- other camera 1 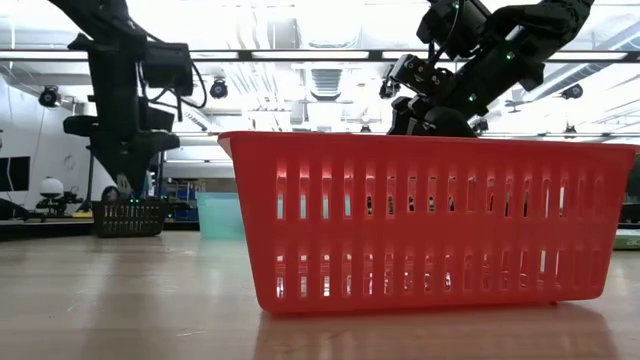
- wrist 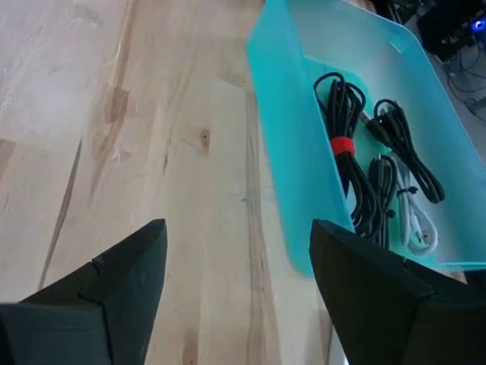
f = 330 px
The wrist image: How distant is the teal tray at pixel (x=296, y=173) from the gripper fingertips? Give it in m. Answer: Roughly 0.131 m
